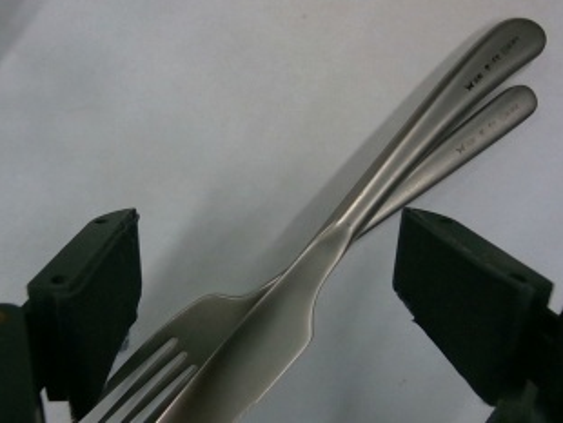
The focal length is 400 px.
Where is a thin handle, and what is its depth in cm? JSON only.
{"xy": [511, 44], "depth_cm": 14.1}
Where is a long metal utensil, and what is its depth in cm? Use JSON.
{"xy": [231, 344], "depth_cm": 13.2}
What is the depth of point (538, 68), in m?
0.147
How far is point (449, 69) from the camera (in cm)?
14.5
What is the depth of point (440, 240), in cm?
8.3
